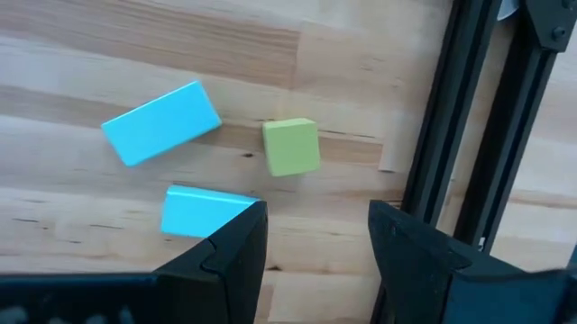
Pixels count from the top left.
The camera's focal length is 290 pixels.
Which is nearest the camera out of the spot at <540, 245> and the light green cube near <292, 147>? the light green cube near <292, 147>
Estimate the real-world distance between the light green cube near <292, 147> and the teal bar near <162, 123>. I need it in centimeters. Roughly 8 centimeters in a straight line.
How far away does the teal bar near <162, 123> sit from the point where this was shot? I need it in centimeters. The camera is 17 centimeters from the teal bar near <162, 123>.
